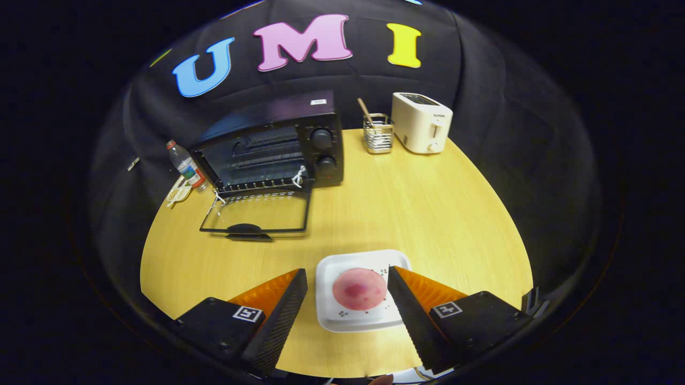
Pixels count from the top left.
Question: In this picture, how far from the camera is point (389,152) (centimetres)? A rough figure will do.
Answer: 53

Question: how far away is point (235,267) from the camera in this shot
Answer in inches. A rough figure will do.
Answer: 10

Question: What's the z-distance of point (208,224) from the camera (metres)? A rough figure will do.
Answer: 0.34

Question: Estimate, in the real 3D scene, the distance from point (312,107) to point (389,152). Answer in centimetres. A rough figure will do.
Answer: 32

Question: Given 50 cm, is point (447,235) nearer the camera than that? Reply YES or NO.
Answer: YES

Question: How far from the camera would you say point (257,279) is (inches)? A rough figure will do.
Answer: 10

